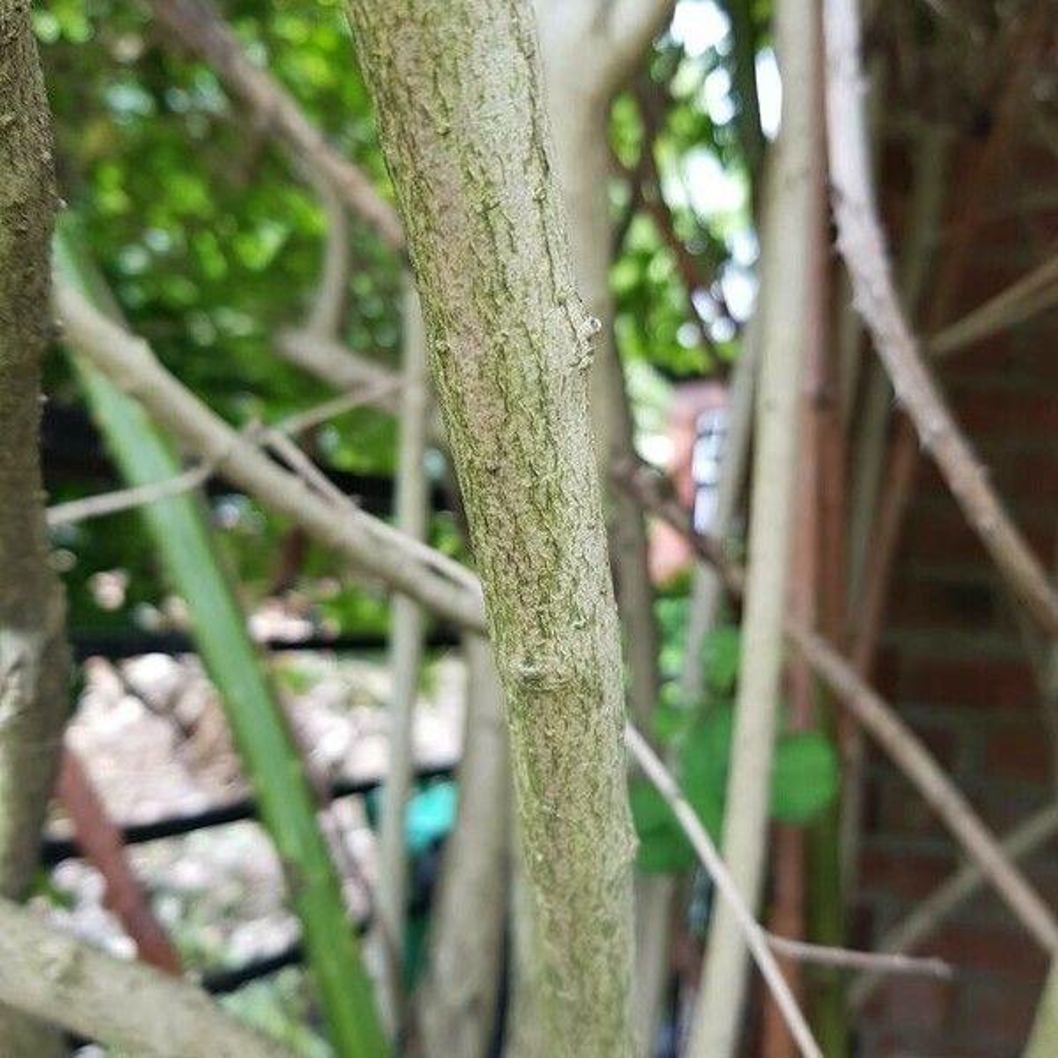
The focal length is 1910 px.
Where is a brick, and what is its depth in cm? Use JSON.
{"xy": [988, 949], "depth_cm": 298.4}
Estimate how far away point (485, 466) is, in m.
1.24
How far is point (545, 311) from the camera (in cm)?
122.6
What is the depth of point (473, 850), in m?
2.24
